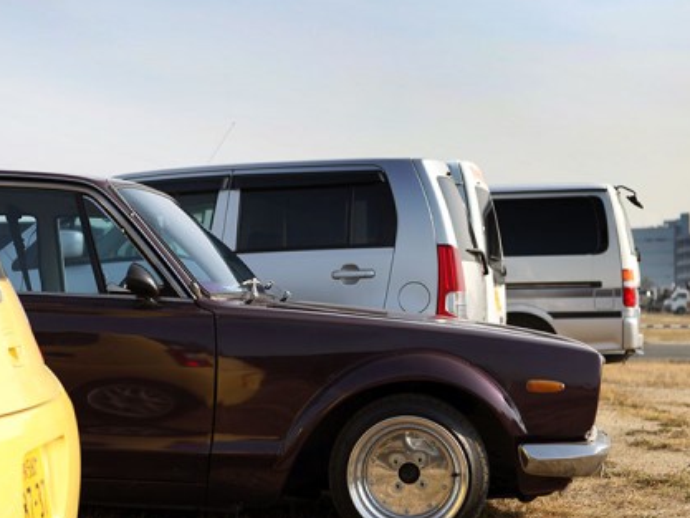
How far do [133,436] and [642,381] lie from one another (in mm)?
11737

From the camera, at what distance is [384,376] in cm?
516

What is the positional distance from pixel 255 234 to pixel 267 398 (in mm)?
3216

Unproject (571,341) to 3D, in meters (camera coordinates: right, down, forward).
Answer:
(1.11, 0.40, 5.60)

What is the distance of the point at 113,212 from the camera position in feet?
17.9

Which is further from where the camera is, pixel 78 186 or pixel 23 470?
pixel 78 186

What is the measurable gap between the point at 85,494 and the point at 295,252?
315 centimetres

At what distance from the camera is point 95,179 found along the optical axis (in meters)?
5.57

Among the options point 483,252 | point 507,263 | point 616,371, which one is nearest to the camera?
point 483,252

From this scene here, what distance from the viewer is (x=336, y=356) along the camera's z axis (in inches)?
206

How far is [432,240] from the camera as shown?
7660mm

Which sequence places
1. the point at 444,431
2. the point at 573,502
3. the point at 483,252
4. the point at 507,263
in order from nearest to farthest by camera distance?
the point at 444,431
the point at 573,502
the point at 483,252
the point at 507,263

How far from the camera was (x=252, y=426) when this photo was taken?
5200 mm

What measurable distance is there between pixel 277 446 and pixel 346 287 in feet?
9.00

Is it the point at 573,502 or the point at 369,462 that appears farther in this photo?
the point at 573,502

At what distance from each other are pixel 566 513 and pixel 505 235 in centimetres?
729

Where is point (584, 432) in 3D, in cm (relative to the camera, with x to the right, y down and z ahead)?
(111, 80, 531)

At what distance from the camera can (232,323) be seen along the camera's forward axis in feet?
17.2

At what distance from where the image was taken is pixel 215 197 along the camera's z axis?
8498mm

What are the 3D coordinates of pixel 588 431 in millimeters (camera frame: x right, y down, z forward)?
(1131, 800, 5329)

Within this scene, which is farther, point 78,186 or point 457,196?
point 457,196

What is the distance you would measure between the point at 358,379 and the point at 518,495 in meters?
1.02

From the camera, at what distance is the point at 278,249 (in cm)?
816
